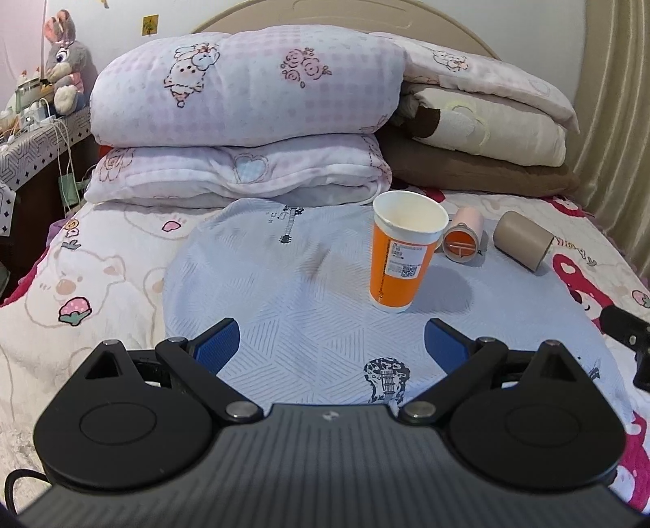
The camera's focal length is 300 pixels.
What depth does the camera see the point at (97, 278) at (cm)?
38.9
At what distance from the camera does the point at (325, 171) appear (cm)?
54.8
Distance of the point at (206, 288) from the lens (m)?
0.388
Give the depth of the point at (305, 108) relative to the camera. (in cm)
47.9
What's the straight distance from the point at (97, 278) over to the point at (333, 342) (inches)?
15.5
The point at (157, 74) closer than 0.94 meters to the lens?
Yes
